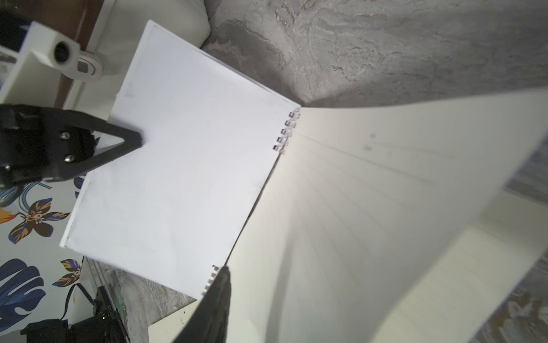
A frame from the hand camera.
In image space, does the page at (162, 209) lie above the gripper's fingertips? yes
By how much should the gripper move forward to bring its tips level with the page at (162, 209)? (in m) 0.123 m
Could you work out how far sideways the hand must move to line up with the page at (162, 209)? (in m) 0.127 m left
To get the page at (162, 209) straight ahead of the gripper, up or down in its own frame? down
